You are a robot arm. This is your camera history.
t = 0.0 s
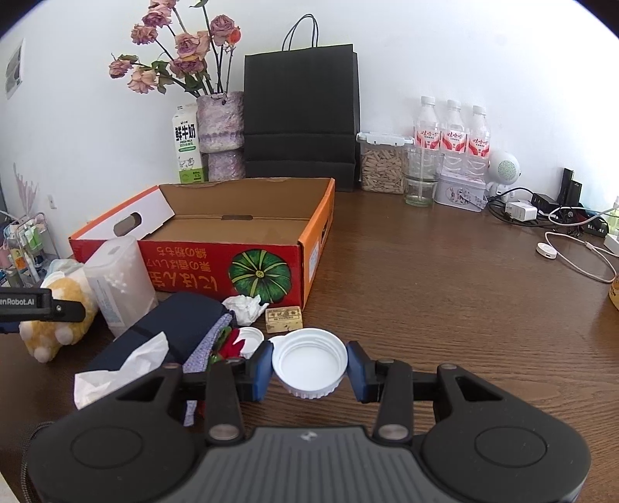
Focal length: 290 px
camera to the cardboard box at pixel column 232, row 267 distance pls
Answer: 254 mm
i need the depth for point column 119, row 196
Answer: 940 mm
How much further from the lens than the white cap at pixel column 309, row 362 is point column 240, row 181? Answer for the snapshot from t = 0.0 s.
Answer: 314 mm
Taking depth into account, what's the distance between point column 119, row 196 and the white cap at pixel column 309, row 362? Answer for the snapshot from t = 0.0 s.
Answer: 1179 mm
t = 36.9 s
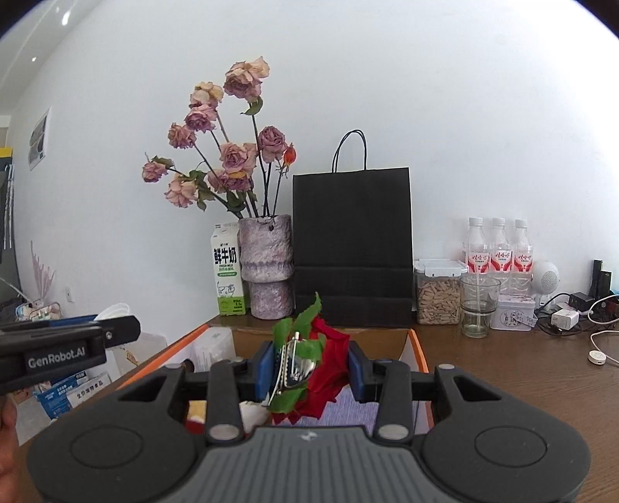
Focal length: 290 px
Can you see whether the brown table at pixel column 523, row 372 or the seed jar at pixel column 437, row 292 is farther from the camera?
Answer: the seed jar
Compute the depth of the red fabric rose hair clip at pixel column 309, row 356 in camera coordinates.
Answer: 124 mm
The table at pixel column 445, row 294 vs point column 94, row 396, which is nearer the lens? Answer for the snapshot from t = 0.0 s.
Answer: point column 94, row 396
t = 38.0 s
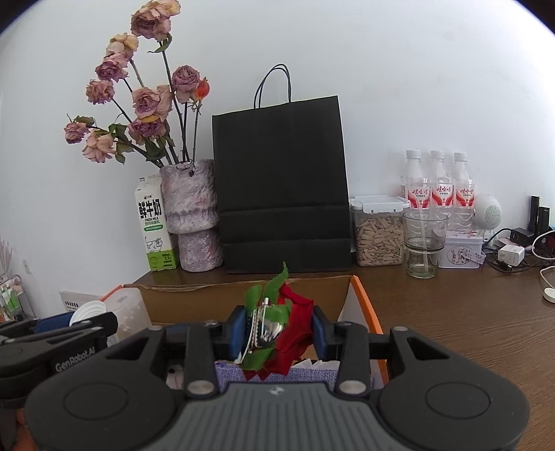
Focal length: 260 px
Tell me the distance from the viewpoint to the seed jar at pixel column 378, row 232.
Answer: 463 mm
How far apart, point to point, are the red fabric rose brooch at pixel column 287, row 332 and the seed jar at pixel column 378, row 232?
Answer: 395 mm
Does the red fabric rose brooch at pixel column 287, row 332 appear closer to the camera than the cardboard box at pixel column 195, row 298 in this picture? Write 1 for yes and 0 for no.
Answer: 1
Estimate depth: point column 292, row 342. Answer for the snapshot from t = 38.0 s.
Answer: 119 mm
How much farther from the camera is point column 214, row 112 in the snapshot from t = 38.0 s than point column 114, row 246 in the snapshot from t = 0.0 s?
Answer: 316 mm
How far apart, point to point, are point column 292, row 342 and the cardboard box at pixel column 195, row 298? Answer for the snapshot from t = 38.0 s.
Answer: 241 mm
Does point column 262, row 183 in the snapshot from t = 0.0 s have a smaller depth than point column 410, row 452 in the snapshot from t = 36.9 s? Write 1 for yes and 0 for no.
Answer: 0
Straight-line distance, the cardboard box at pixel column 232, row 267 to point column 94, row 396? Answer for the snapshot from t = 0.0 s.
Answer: 164 mm
